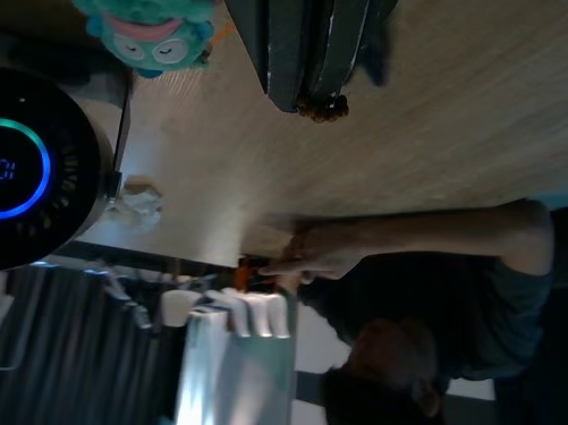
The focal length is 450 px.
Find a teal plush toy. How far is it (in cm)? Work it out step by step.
Pixel: (144, 10)
Opposite edges: (73, 1), (212, 27)
Apparent size = √((212 - 73)² + (27 - 1)²) = 141 px
True size ≈ 8.2 cm
Depth = focal length × true size / apparent size = 450 × 8.2 / 141 = 26.2 cm
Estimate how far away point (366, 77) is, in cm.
34.9
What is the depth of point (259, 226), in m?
0.80
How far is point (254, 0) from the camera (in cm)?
7.4
